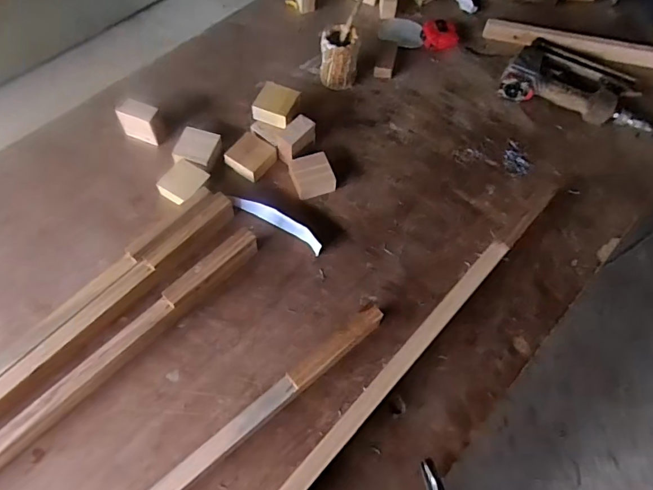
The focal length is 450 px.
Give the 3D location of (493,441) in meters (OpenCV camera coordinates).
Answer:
(0.457, 0.539, 1.226)

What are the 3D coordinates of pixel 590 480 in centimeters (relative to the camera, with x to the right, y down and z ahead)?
(69.8, 62.3, 118.6)

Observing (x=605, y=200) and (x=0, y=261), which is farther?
(x=605, y=200)

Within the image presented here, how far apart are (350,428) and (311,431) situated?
5.6 centimetres

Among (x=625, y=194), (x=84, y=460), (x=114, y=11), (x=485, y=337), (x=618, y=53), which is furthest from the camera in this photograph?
(x=114, y=11)

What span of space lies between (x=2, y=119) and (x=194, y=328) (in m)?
1.598

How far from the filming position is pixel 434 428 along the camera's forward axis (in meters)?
0.564

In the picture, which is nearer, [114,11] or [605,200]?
[605,200]

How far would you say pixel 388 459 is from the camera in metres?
0.553

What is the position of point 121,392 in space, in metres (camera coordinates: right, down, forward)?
(-0.269, 0.193, 0.587)

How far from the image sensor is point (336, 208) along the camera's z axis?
2.347ft

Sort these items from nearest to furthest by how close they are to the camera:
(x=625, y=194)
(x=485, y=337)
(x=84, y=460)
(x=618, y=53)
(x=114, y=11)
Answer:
(x=84, y=460)
(x=485, y=337)
(x=625, y=194)
(x=618, y=53)
(x=114, y=11)

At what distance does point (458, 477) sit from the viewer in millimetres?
1188

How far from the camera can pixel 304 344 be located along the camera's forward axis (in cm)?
61.1

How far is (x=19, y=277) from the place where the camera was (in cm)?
62.8

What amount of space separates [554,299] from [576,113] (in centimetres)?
36.3

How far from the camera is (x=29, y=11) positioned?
154.0 cm

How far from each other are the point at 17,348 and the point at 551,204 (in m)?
0.785

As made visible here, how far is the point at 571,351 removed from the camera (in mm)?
1289

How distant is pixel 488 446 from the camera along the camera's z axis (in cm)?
121.9

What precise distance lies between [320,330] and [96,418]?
0.308 m

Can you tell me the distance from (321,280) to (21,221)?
458mm
